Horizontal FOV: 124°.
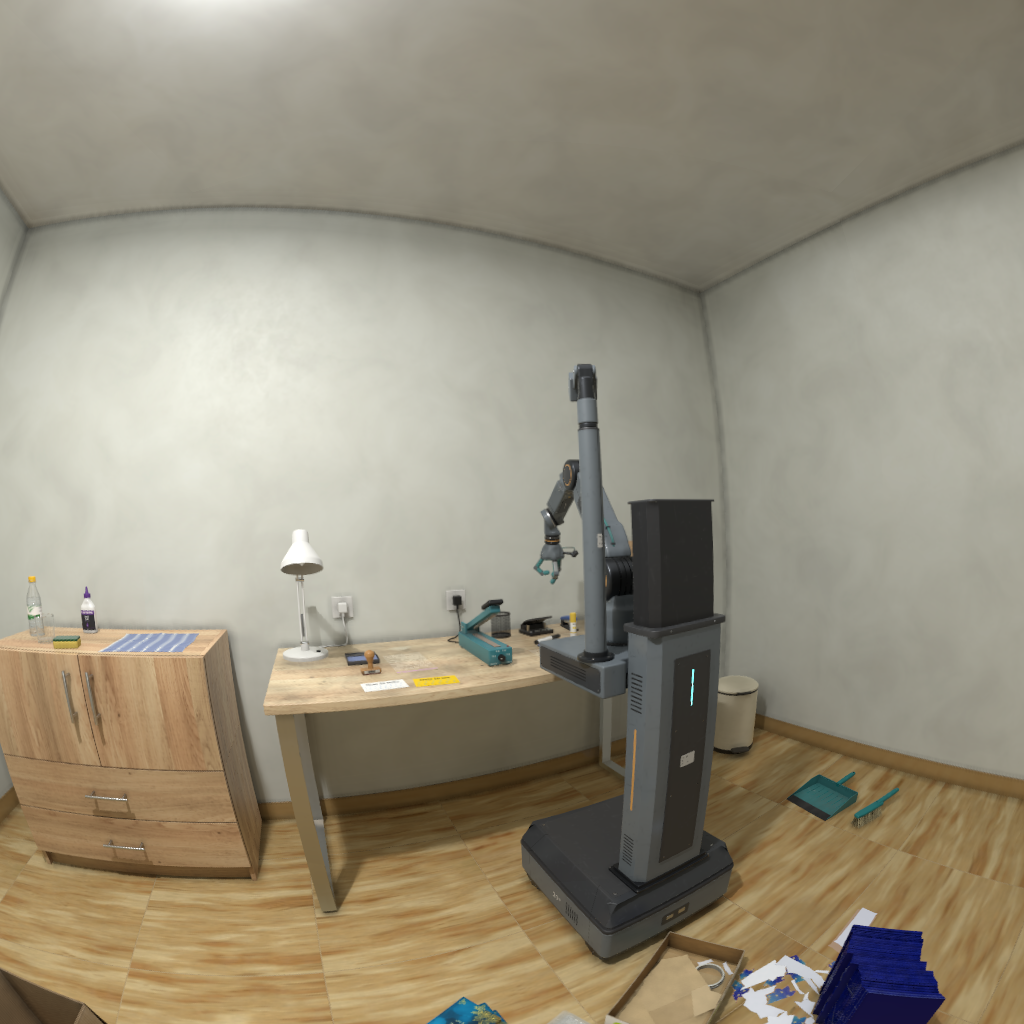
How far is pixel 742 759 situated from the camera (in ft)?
6.458

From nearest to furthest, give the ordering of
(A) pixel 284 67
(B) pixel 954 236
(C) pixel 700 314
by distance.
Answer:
(A) pixel 284 67
(B) pixel 954 236
(C) pixel 700 314

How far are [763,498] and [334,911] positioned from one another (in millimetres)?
2709

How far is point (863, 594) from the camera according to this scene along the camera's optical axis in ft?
5.823

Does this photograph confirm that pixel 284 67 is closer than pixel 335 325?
Yes

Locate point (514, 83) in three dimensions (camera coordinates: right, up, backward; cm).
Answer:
(0.8, 144.8, -113.4)

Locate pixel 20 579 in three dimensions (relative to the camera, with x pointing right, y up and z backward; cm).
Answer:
(-199.7, -27.4, -115.7)

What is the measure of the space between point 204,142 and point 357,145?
624 millimetres

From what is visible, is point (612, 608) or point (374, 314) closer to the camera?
point (612, 608)

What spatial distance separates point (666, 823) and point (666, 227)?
2.479m

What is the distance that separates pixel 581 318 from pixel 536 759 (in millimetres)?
2205

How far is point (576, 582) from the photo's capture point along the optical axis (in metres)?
2.177

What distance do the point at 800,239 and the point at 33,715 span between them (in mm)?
3892

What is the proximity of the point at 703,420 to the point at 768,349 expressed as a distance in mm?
580

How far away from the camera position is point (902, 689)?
1522 millimetres

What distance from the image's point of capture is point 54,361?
124.3cm

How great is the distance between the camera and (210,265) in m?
1.546

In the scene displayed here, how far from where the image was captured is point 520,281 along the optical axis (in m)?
2.145

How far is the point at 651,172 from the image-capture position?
1594 mm

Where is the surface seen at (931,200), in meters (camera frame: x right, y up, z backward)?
(1.893, 1.406, -1.184)

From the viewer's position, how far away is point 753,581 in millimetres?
2420

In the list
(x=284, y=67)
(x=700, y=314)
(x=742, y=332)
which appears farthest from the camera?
(x=700, y=314)

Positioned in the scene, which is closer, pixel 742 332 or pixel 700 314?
pixel 742 332
